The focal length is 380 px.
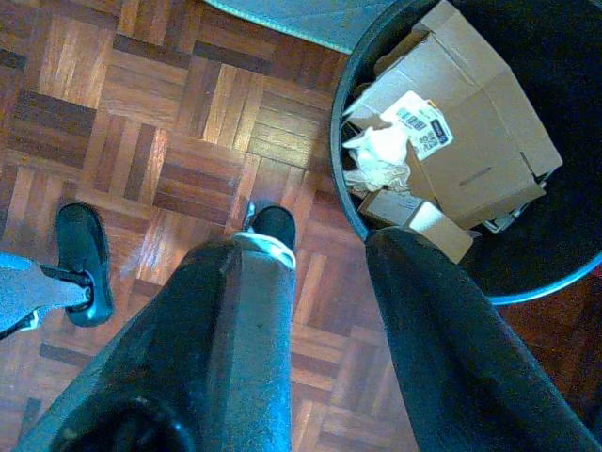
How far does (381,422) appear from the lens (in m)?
0.651

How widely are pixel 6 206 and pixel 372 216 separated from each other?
0.587 metres

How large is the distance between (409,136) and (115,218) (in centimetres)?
46.7

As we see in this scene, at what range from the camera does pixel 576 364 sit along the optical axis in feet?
2.057

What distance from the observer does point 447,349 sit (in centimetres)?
6.0

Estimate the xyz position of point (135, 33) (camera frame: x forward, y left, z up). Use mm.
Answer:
(576, 251, 285)

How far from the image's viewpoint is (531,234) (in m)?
0.391

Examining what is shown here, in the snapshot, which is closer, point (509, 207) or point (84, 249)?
point (509, 207)

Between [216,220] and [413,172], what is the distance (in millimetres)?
326

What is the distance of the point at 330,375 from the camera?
63.6 cm

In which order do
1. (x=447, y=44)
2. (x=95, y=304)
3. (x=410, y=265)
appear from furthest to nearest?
(x=95, y=304) → (x=447, y=44) → (x=410, y=265)

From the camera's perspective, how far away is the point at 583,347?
0.623 metres

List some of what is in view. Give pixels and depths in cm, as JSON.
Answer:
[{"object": "black bin", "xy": [349, 203], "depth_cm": 31.2}]

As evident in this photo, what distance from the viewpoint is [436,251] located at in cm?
8.0

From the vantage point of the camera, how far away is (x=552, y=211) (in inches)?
15.27

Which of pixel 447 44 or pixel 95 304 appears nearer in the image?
pixel 447 44

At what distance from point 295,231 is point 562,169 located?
1.170 ft

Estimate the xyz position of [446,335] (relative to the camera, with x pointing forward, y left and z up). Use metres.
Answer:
(0.061, -0.023, -0.018)
